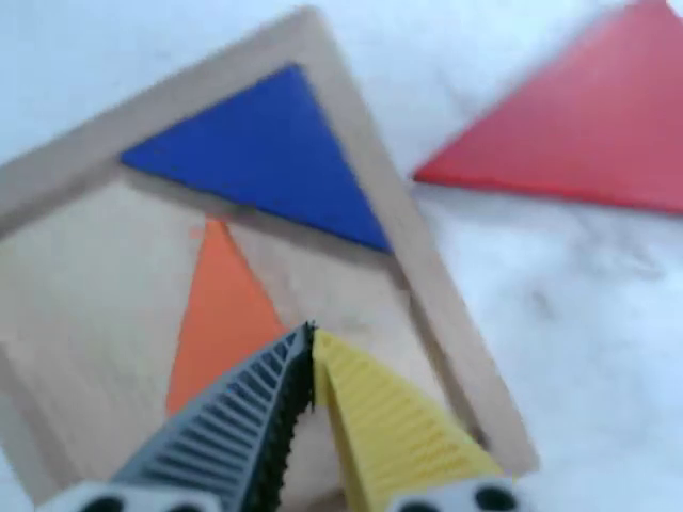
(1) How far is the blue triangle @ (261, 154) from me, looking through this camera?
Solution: ~11.3 cm
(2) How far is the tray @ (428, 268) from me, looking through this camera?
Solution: ~11.4 cm
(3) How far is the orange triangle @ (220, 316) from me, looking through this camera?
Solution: ~11.9 cm
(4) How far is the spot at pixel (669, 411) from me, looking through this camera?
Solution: ~12.4 cm
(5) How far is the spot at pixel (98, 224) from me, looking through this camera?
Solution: ~12.3 cm
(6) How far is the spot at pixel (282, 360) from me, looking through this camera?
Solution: ~11.1 cm
